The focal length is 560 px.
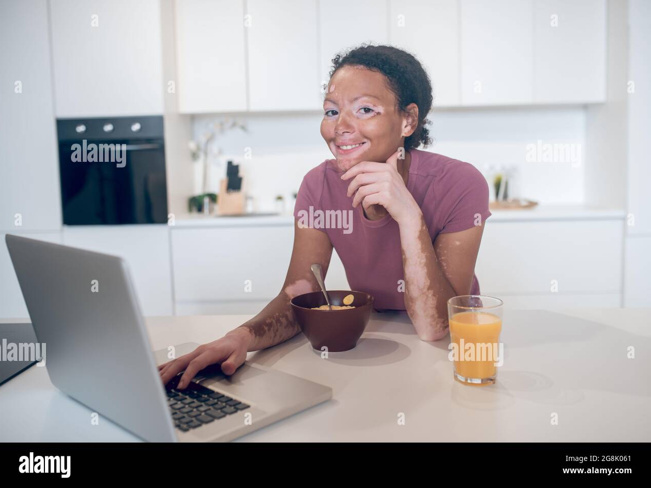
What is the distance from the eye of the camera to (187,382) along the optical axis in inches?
32.3

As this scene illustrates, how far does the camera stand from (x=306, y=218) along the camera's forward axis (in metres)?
1.36

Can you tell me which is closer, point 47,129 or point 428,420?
point 428,420

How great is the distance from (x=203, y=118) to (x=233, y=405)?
2735 mm

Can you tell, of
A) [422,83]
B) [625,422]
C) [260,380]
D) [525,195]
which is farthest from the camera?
[525,195]

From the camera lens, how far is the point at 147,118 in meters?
2.71

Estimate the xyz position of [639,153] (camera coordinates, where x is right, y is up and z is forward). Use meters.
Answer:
(1.53, 0.44, 2.74)

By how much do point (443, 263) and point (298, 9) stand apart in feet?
6.76

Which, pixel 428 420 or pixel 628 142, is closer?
pixel 428 420

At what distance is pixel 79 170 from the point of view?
2.75 m

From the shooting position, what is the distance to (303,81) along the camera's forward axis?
2898 millimetres

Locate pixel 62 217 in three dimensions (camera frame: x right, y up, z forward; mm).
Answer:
(-1305, 130, 2781)

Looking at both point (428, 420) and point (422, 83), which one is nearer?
point (428, 420)

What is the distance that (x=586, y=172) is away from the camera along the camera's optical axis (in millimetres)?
3229

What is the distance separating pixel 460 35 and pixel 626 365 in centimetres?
232

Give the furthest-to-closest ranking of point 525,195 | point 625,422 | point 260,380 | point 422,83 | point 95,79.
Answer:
point 525,195
point 95,79
point 422,83
point 260,380
point 625,422

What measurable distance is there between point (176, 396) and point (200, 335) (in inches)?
14.2

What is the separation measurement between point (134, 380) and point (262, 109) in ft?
8.07

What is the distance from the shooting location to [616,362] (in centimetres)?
93

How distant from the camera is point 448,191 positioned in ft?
4.35

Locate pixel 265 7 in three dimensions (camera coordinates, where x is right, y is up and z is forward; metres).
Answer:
(-0.31, 1.20, 2.85)

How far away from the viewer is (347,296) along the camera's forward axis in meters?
1.10
